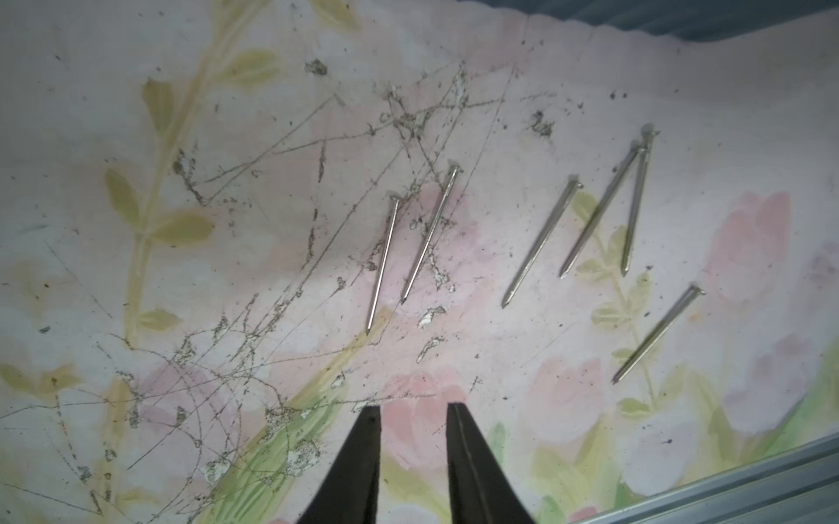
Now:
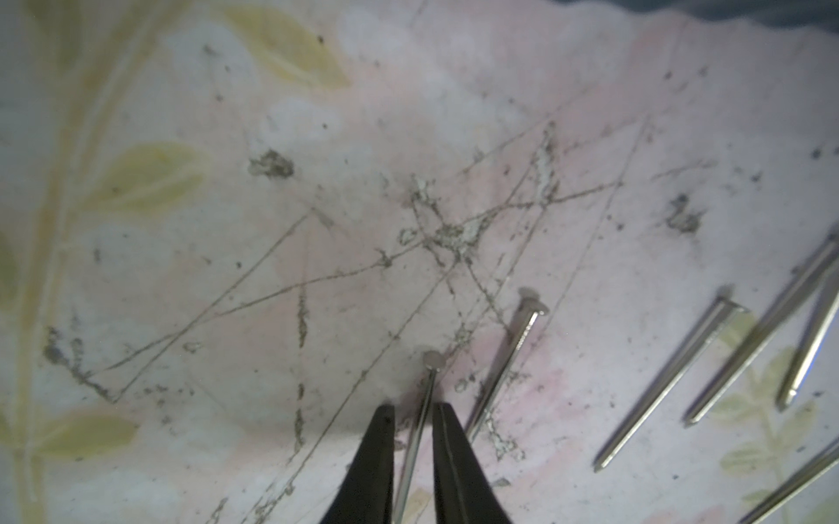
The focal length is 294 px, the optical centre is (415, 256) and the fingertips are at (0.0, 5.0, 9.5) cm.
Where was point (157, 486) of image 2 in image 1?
[215, 276]
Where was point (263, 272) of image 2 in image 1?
[303, 129]
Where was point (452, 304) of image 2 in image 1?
[409, 164]
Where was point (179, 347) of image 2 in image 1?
[249, 172]
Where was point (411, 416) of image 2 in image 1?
[381, 244]
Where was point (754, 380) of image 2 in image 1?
[603, 249]
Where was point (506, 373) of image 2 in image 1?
[440, 218]
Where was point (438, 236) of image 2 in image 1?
[402, 119]
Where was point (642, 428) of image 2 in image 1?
[533, 277]
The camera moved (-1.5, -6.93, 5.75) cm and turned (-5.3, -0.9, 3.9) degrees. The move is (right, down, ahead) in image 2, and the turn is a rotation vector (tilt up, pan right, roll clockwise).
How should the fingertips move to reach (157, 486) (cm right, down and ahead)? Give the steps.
Same point in image 1: (215, 276)
Lens distortion: small
Corrected for the turn = (215, 276) rotated by (5.3, 0.9, -3.9) degrees = (223, 262)
Shift in y = 262 − 486 = -224 px
Pixels from centre = 262 − 256 = 6 px
Depth = (focal length × move down − pixels from centre × move ahead) ÷ shift = (294 × (-6.93) − 6 × 5.75) ÷ (-224) = (-2037.42 − 34.5) ÷ (-224) = -2071.92 ÷ (-224) = 9.2 cm
Right of the camera ≈ -8.1 cm
Down from the camera ≈ 6.8 cm
From the fingertips = (right, down, depth) − fingertips = (-8.1, 6.8, 9.2) − (0.0, 5.0, 9.5) = (-8.1, 1.8, -0.3) cm
Would the fingertips close on that exact spot? no
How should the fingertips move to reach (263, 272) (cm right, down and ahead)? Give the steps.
Same point in image 1: (303, 129)
Lens distortion: small, but non-square pixels can throw off triangulation
Depth by eye ≈ 7.7 cm
Right of the camera = (x − centre x) × depth ÷ focal length = (263 − 415) × 7.7 ÷ 294 = -4.0 cm
Down from the camera = (y − centre y) × depth ÷ focal length = (272 − 256) × 7.7 ÷ 294 = 0.4 cm
From the fingertips = (right, down, depth) − fingertips = (-4.0, 0.4, 7.7) − (0.0, 5.0, 9.5) = (-4.0, -4.6, -1.8) cm
Would the fingertips close on that exact spot? no
